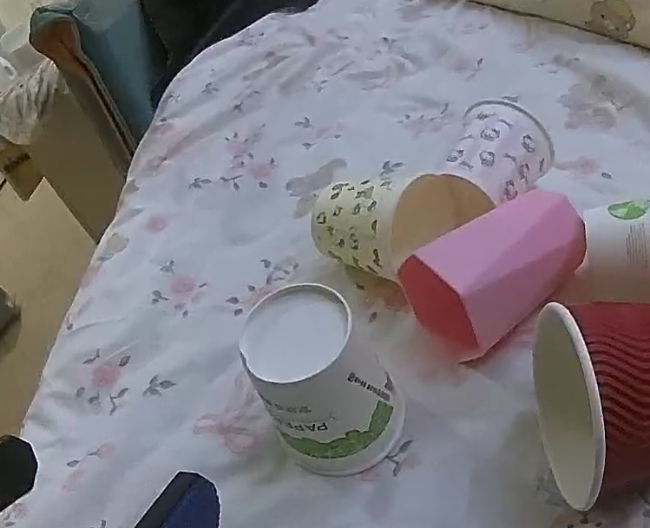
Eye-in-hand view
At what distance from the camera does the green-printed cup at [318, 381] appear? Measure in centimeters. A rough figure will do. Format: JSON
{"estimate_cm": 22}

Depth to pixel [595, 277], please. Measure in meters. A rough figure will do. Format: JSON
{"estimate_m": 0.25}

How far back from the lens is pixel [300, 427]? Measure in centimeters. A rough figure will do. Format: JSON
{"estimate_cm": 24}

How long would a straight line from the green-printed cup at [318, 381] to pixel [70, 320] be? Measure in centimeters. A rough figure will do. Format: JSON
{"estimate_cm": 28}

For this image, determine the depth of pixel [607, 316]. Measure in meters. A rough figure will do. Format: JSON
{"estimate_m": 0.18}

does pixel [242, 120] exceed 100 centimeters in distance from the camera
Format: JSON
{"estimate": false}

